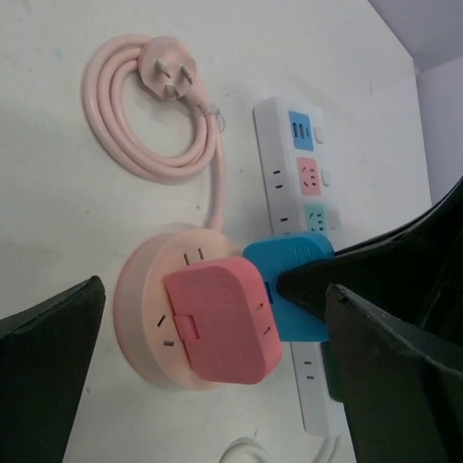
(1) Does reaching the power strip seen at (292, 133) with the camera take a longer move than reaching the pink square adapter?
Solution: Yes
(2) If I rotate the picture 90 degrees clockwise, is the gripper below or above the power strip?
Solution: Above
